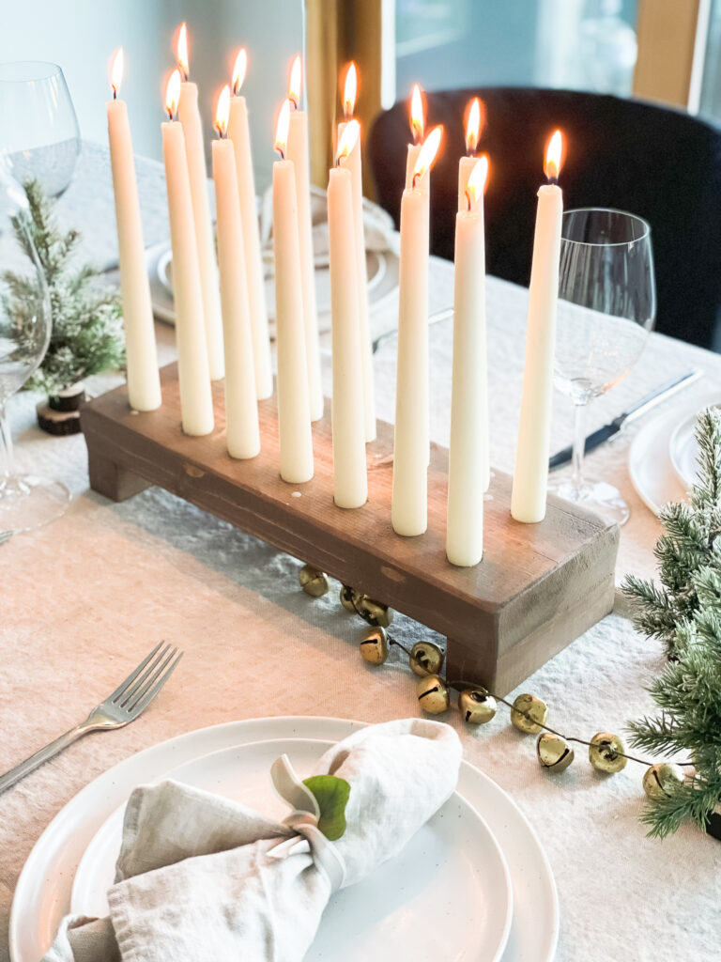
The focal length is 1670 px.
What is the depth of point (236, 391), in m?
1.148
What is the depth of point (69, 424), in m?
1.337
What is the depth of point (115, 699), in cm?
104.8
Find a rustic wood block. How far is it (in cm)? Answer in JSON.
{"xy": [366, 546], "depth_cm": 107.1}
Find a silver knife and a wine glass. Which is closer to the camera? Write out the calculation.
Silver knife: pixel (627, 416), depth ≈ 131.8 cm
Wine glass: pixel (601, 326), depth ≈ 115.2 cm
Comparison: 115.2 < 131.8
Closer: wine glass
